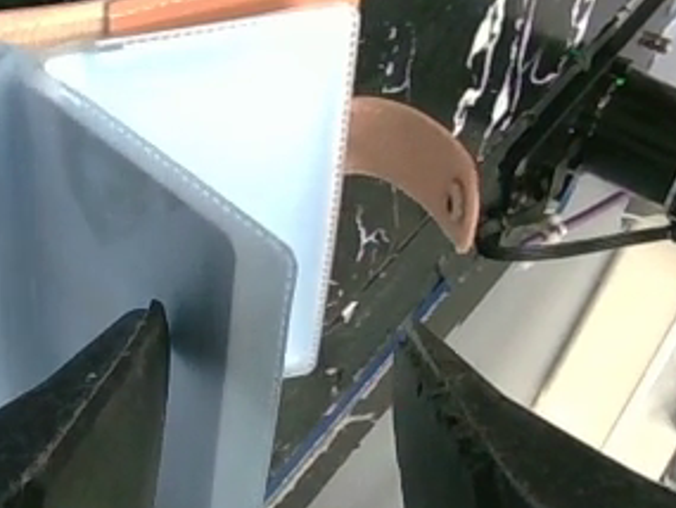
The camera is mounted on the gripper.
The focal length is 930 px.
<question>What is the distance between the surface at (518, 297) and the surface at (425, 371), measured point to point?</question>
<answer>approx. 523 mm</answer>
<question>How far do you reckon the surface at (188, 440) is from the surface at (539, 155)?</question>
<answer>approx. 356 mm</answer>
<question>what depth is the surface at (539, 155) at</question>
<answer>approx. 469 mm</answer>
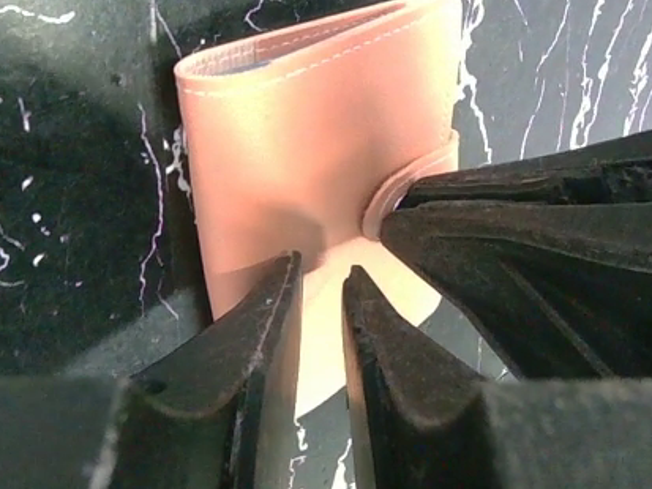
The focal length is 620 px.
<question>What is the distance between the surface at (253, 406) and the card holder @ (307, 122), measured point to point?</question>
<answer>approx. 69 mm</answer>
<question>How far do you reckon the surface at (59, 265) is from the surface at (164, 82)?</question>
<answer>approx. 42 mm</answer>
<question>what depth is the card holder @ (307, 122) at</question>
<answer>approx. 126 mm</answer>
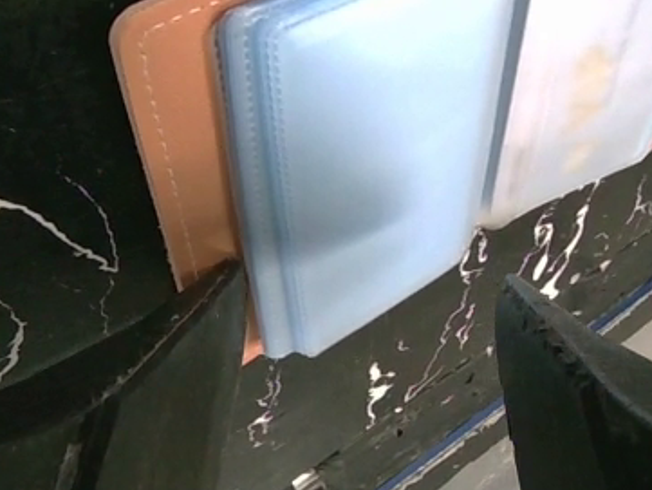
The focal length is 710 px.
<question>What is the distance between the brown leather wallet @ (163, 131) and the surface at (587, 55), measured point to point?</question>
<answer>approx. 102 mm</answer>
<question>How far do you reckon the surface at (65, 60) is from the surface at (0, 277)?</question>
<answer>approx. 41 mm</answer>
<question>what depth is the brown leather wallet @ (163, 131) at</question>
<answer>approx. 113 mm</answer>
